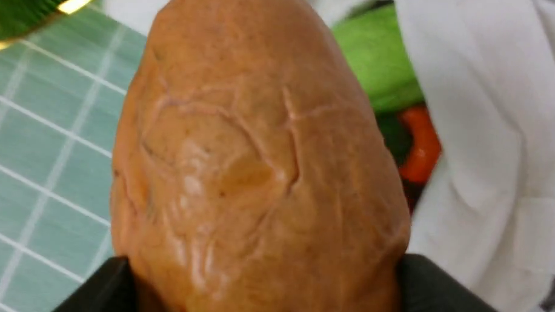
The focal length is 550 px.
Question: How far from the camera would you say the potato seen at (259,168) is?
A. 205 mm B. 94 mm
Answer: B

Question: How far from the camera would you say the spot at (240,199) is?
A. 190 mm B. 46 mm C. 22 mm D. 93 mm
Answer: D

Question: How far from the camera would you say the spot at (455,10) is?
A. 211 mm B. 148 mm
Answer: A

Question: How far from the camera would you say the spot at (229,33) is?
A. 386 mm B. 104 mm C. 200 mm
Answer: B

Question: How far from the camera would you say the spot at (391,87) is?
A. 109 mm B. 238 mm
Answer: B

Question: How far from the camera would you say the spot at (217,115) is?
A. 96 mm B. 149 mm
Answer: A

